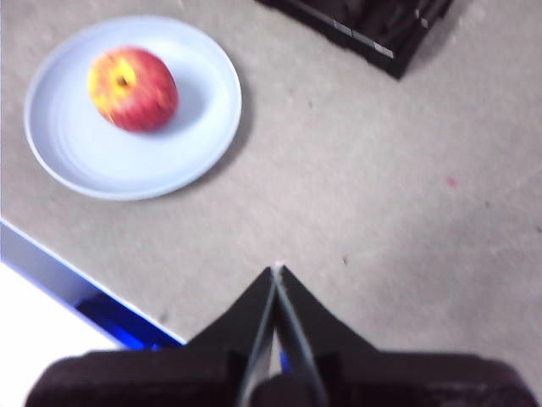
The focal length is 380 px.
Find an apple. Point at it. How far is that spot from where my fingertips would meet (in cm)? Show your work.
Where the fingertips would meet: pixel (277, 276), depth ≈ 13.4 cm
Apple: pixel (132, 89), depth ≈ 30.7 cm
Ahead = object depth - fingertip depth = 30.7 - 13.4 = 17.3 cm
Right of the fingertips ≈ -11.6 cm
Down from the fingertips ≈ -11.6 cm
Total distance = sqrt(ahead^2 + right^2 + down^2) = sqrt(17.3^2 + (-11.6)^2 + (-11.6)^2) = 23.8 cm
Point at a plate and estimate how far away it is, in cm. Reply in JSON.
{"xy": [94, 156], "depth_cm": 36.4}
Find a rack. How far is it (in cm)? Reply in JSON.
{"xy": [373, 29], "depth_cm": 40.7}
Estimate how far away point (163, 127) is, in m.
0.39
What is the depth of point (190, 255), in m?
0.34
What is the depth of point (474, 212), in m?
0.36
